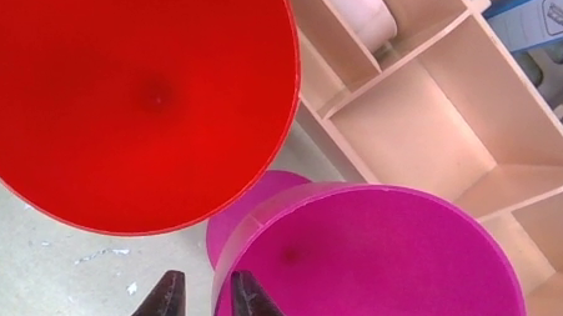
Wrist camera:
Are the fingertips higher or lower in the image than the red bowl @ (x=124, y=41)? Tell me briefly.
In the image, the fingertips appear lower than the red bowl @ (x=124, y=41).
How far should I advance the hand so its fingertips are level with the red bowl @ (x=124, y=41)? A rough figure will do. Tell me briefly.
Roughly 6 cm ahead of the tips.
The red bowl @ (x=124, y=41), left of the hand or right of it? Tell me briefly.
I'm going with left.
